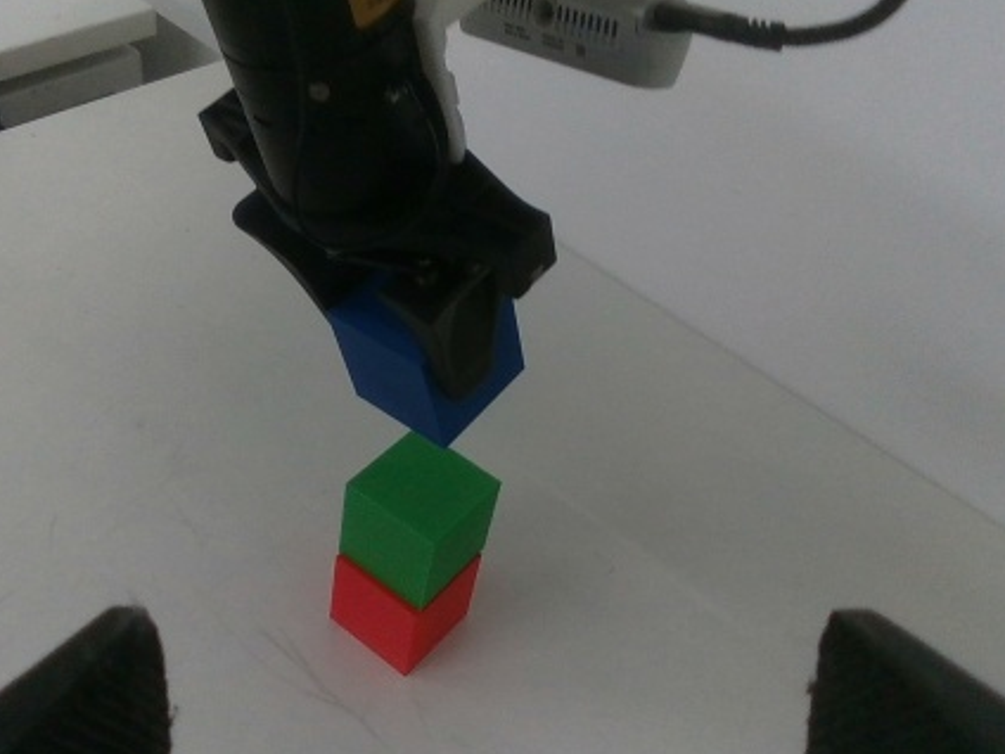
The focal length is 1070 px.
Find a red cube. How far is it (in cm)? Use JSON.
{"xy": [399, 629], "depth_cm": 51.4}
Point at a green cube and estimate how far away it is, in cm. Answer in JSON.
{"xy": [420, 499], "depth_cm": 46.8}
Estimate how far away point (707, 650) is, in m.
0.574
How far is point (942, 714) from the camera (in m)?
0.093
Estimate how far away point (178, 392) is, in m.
0.644
